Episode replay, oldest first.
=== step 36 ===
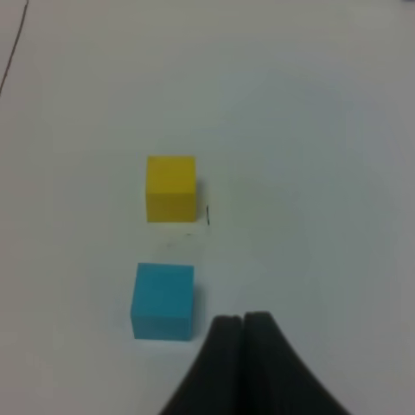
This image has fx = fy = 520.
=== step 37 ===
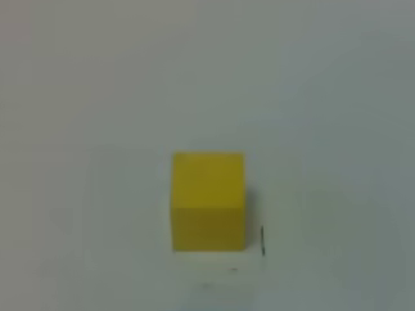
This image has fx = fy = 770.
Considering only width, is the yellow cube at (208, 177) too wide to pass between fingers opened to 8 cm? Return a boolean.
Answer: false
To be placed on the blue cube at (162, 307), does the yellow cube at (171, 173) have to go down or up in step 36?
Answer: down
